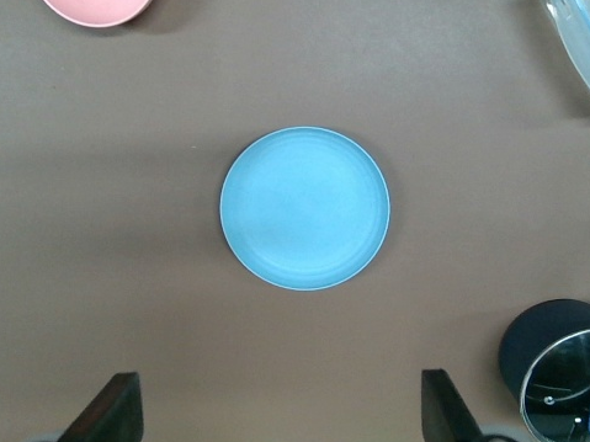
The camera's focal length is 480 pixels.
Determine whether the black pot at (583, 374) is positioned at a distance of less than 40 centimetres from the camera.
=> no
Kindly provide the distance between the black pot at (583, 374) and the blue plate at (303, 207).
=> Approximately 42.1 centimetres.
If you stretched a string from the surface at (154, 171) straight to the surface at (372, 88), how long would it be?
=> It's about 27.8 centimetres.
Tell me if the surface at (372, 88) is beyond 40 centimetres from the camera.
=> yes
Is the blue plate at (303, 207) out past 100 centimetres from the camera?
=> no
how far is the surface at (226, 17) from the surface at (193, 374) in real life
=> Approximately 45.7 centimetres.
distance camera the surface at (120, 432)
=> The camera is 13.7 centimetres from the surface at (120, 432).
